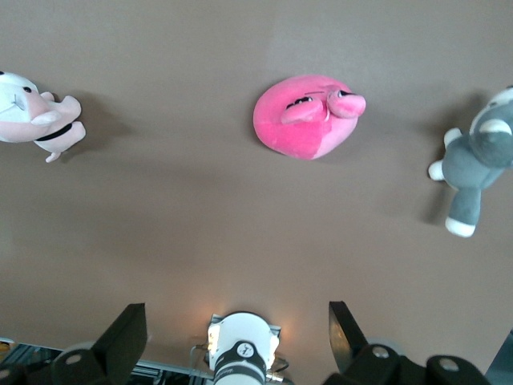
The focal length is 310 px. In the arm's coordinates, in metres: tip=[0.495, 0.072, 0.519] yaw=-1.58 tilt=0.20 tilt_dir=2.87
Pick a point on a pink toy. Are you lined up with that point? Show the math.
Pink toy: at (304, 117)
Going straight down, the gripper lands at: (263, 146)
Error right in the picture ≈ 0.063 m
Error up in the picture ≈ 0.074 m
Picture right, in the arm's axes = (cos(yaw), sin(yaw)) = (cos(-1.58), sin(-1.58)) = (-0.009, -1.000)
Picture up, in the arm's axes = (-sin(yaw), cos(yaw)) = (1.000, -0.009)
Move = error right * picture right + error up * picture up = 0.063 * (-0.009, -1.000) + 0.074 * (1.000, -0.009) = (0.073, -0.064) m
Target = tip + move = (0.495, 0.072) + (0.073, -0.064) = (0.568, 0.008) m
Distance to move = sqrt(0.073^2 + (-0.064)^2) = 0.097 m
Lined up (within 0.02 m)? 0.097 >= 0.02, so no
